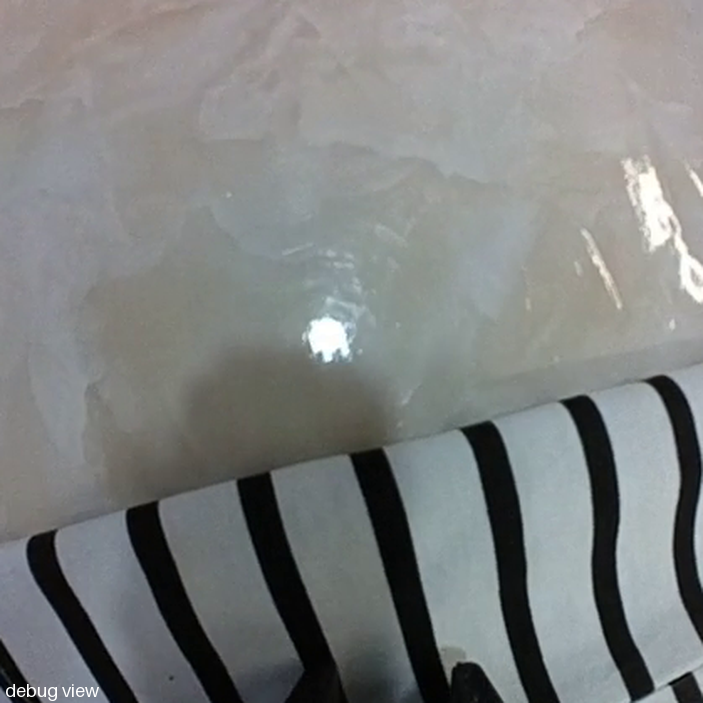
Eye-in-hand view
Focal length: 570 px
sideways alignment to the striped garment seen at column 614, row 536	right: 4.0cm
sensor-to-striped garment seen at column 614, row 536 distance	9.5cm
